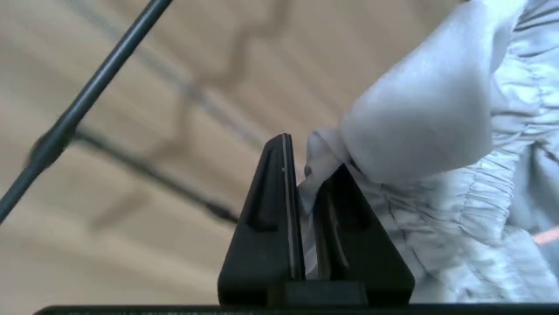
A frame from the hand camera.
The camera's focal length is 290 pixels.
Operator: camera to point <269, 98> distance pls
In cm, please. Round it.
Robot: About 81 centimeters
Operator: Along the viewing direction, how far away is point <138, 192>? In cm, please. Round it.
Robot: About 73 centimeters
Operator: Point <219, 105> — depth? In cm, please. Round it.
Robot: About 72 centimeters
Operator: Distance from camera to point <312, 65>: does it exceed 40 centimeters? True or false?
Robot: True
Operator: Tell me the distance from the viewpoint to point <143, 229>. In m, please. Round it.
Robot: About 0.76 meters
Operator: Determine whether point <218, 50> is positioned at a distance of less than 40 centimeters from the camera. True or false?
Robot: False
